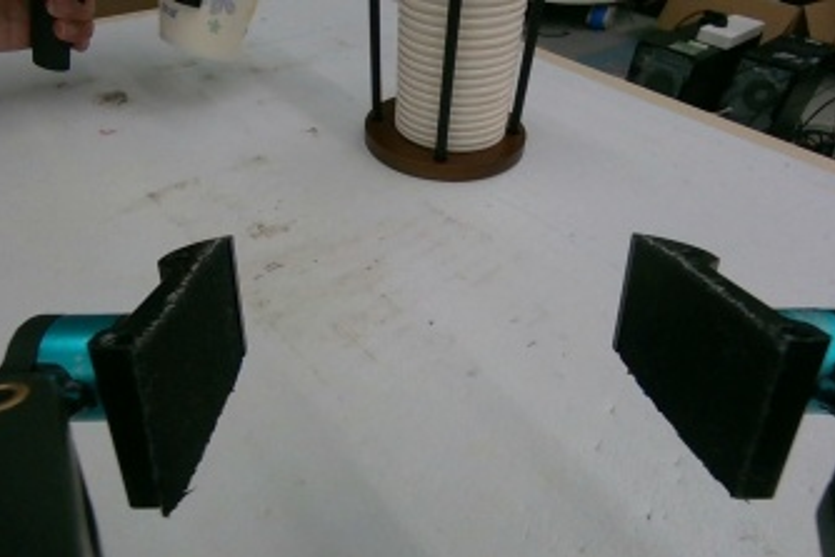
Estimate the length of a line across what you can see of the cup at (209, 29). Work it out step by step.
Actual size ≈ 5.6 cm
Edges: (161, 29), (246, 29)
Size in pixels = 246 - 161 = 85 px
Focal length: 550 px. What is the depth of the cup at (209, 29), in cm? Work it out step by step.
Depth = focal length * actual size / size in pixels = 550 * 5.6 / 85 = 36.2 cm
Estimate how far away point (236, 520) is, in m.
0.175
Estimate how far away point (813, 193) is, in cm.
33.4
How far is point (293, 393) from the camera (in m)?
0.212
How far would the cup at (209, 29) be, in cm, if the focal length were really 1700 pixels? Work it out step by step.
Depth = focal length * actual size / size in pixels = 1700 * 5.6 / 85 = 112.0 cm
